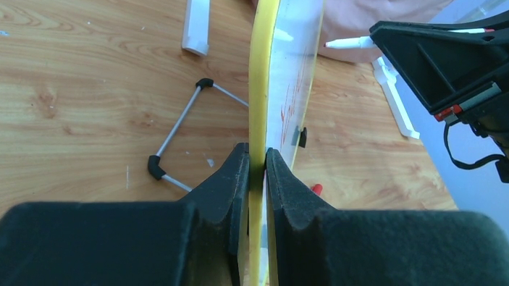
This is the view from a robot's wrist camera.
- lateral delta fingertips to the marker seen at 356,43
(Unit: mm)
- Right: 80 millimeters.
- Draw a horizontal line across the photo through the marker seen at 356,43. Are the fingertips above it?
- No.
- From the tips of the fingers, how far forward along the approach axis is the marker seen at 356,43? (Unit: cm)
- Approximately 13.3 centimeters.
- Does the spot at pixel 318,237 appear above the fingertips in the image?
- No.
